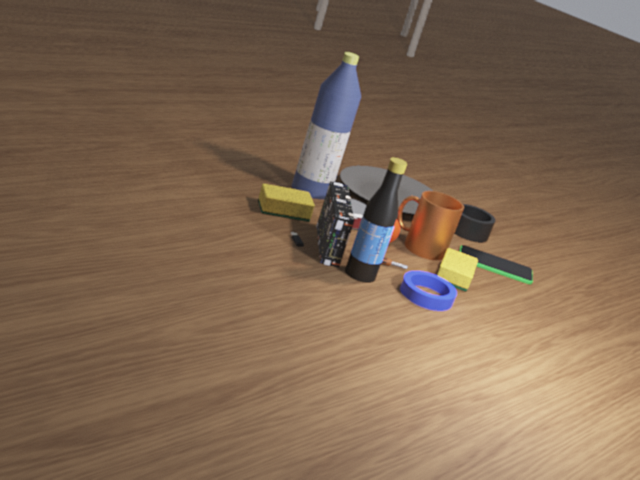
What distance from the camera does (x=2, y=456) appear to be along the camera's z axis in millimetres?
1008

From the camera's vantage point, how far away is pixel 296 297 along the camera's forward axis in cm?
153.1

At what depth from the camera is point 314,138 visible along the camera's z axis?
6.244 feet

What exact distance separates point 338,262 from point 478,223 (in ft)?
1.420

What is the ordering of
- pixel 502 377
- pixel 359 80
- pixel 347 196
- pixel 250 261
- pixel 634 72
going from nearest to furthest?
pixel 502 377, pixel 250 261, pixel 347 196, pixel 359 80, pixel 634 72

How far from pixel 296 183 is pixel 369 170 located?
0.265m

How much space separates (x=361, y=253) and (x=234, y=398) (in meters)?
0.487

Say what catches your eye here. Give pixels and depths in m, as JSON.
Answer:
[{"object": "bottle", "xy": [328, 129], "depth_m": 1.885}, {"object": "sponge", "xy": [457, 269], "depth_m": 1.739}]

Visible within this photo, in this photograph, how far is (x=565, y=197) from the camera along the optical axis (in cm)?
246.9

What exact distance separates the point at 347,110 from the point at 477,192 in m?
0.564

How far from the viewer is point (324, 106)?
187.3 centimetres

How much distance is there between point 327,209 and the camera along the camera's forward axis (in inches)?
68.30

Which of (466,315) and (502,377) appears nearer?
(502,377)

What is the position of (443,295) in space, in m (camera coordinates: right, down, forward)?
(0.231, 0.104, 1.693)

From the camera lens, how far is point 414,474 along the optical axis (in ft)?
3.897

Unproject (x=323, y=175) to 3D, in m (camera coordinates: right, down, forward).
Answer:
(0.007, -0.137, 1.929)

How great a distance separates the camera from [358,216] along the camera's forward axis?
1.844 meters

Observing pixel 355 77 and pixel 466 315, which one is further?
pixel 355 77
